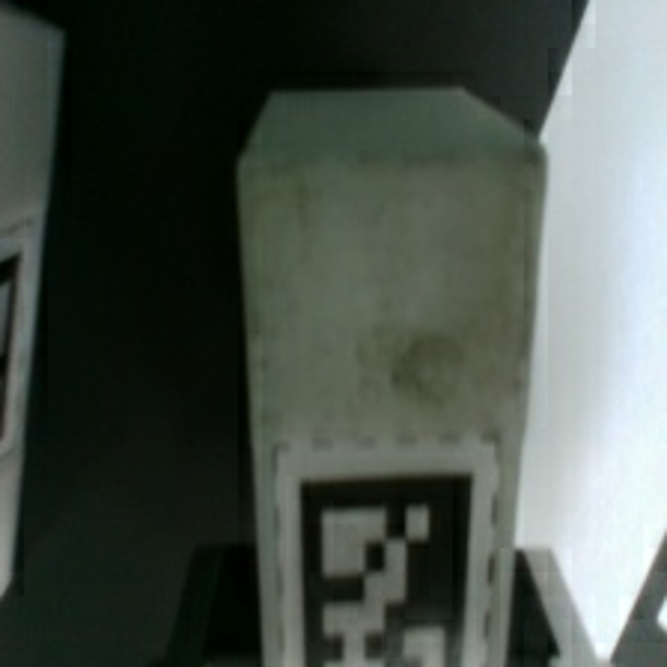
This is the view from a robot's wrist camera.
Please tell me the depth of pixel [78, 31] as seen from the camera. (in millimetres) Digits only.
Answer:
90
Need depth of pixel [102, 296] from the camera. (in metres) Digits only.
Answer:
0.097
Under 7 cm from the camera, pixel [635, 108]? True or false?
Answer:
false
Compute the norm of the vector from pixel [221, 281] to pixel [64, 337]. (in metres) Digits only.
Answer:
0.034
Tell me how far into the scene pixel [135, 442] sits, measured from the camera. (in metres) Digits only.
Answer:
0.102
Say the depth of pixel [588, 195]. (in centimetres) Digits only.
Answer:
9.8
